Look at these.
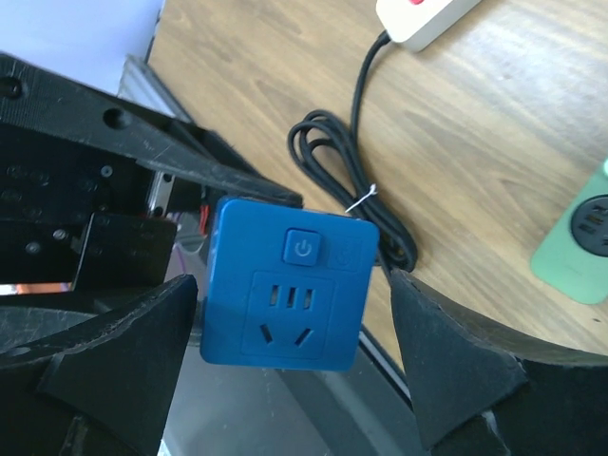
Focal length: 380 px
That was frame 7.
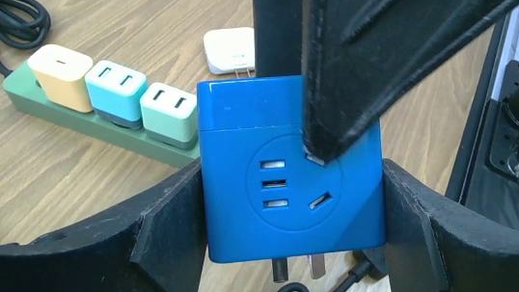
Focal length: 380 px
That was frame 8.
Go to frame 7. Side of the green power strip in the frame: right.
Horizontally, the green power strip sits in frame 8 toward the left.
